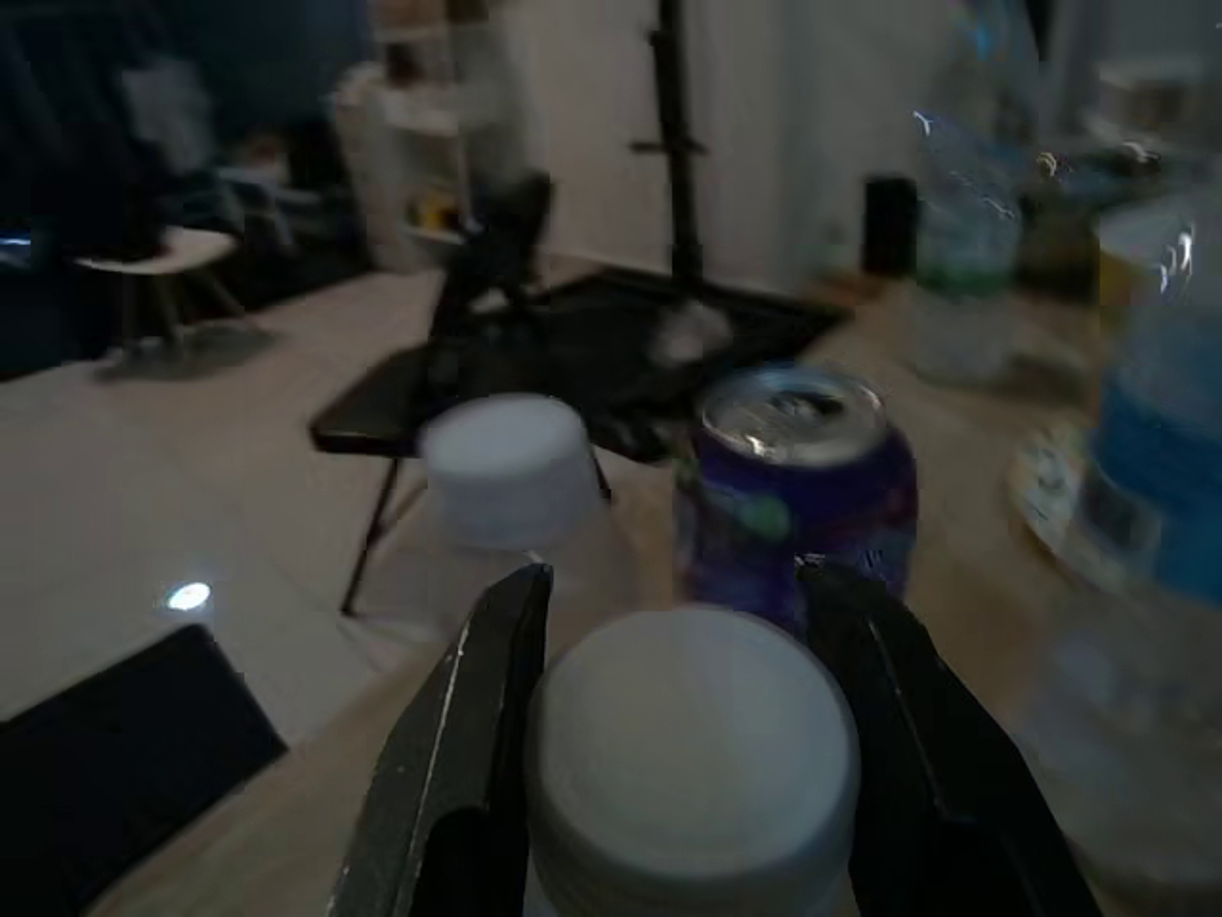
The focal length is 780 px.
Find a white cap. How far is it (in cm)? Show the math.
Pixel: (694, 774)
Endpoints: (529, 761), (856, 761)
Apparent size = 856 − 529 = 327 px
Physical size ≈ 3.2 cm
Depth = focal length × physical size ÷ apparent size = 780 × 3.2 ÷ 327 = 7.6 cm
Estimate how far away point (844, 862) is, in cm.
7.3
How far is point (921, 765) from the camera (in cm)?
6.7
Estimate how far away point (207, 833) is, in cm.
23.4
